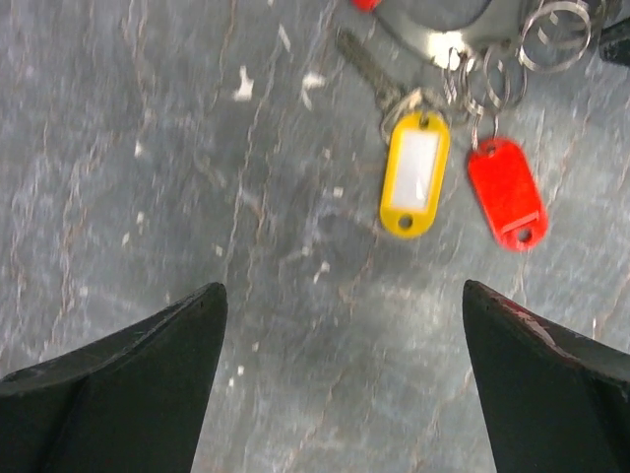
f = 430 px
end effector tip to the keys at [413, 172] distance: 53 mm.
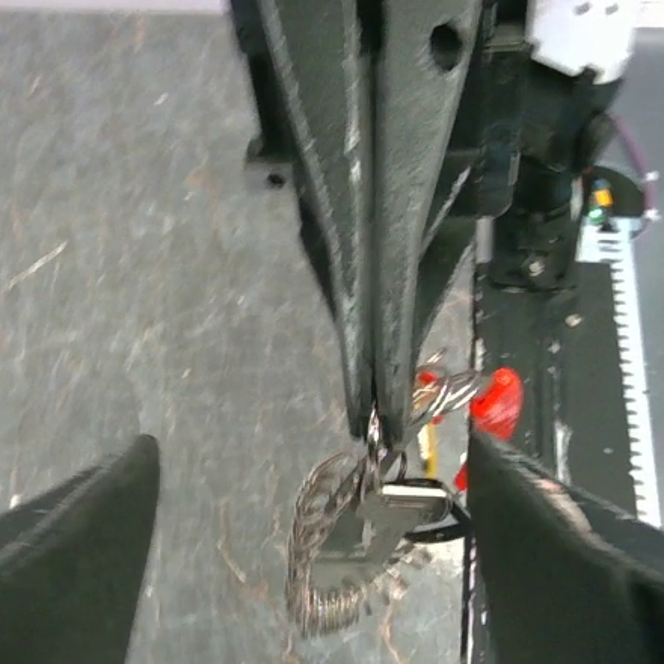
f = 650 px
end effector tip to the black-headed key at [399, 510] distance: 27 mm.
